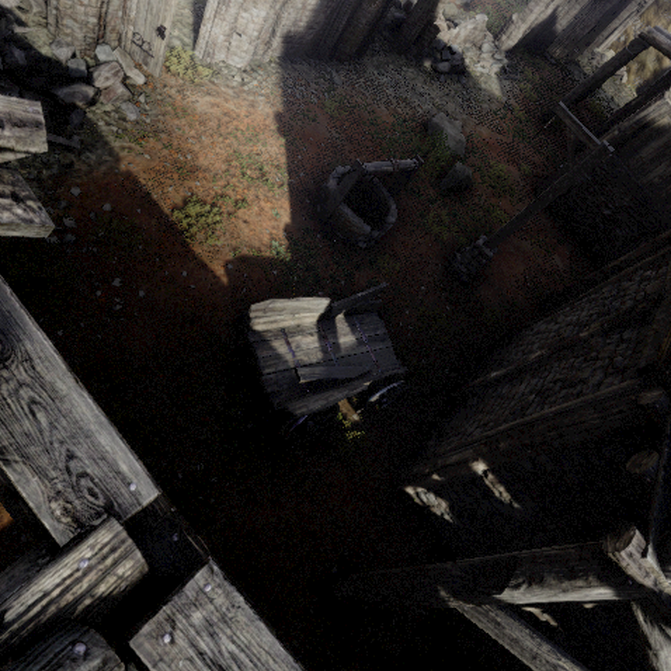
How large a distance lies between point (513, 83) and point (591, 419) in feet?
62.9

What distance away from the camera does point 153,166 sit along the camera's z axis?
9.45 meters

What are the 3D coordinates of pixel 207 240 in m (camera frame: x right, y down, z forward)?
(-2.56, -1.95, 9.18)

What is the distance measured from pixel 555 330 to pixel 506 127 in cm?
1164

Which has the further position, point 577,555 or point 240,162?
point 240,162

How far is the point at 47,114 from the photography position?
28.0ft

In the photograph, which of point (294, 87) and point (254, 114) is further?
point (294, 87)

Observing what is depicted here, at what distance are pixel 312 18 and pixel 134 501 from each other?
46.7ft

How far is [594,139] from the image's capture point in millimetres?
8765

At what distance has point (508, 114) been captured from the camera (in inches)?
696

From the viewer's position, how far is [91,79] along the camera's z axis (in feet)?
30.5

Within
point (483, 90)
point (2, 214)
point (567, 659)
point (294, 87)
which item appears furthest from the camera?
point (483, 90)

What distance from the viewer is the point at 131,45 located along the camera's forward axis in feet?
33.3

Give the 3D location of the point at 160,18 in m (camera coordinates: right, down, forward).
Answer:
(-3.70, -6.78, 9.44)

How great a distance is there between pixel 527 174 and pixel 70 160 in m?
14.7

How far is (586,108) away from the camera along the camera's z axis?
22.2 meters

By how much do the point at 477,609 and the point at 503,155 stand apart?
15557 mm

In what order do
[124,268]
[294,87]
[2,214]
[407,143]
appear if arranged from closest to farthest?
[2,214], [124,268], [294,87], [407,143]

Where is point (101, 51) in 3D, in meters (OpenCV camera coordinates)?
(-4.88, -6.01, 9.45)

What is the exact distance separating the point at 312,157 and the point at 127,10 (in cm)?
488

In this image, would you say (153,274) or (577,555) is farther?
(153,274)

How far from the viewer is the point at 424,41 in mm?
15818

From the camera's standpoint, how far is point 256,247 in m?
9.75
